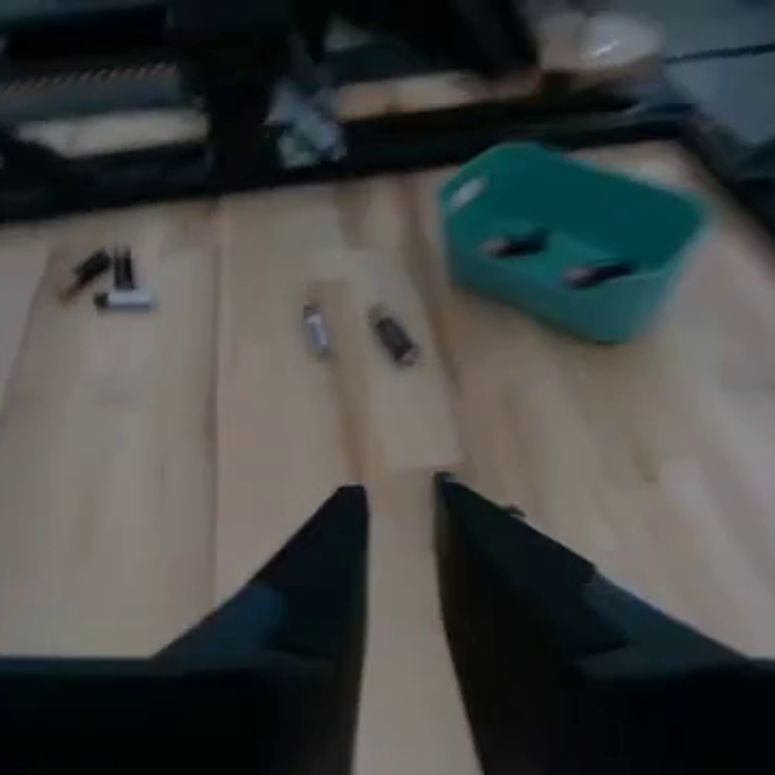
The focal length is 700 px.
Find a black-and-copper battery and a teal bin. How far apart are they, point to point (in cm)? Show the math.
Black-and-copper battery: at (395, 341), depth ≈ 43.6 cm
Teal bin: at (610, 227), depth ≈ 47.4 cm
Gap across the image ≈ 17.1 cm
Depth gap = 47.4 - 43.6 = 3.8 cm
Distance = √(gap across the image² + depth gap²) = √(17.1² + 3.8²) = 17.5 cm
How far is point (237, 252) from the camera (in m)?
0.532
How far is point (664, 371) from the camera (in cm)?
41.4
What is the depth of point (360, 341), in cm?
45.4
